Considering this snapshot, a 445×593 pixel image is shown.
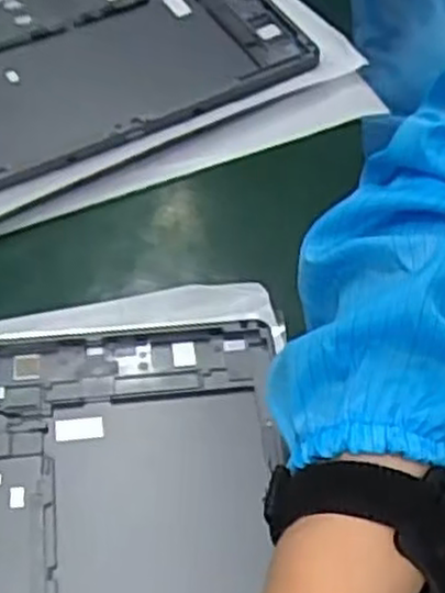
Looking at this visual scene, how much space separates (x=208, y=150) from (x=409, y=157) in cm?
17.3

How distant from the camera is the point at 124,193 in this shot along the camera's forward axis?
1.512 ft

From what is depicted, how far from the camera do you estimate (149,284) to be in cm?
42.2

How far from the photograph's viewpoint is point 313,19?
0.547m

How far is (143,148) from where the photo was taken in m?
0.475

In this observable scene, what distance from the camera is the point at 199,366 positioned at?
0.386 metres

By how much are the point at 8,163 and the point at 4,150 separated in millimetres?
10

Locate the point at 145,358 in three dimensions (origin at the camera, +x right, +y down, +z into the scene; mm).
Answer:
(-36, 30, 387)

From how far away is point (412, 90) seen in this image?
2.645 ft

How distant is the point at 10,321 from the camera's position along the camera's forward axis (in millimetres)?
396

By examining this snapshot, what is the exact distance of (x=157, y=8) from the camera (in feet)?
1.860

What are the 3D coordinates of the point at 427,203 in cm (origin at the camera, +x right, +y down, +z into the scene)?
(7.7, -3.3, 31.3)

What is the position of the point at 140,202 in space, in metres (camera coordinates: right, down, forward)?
(-0.044, -0.048, 0.459)

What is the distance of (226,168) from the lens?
0.479 meters
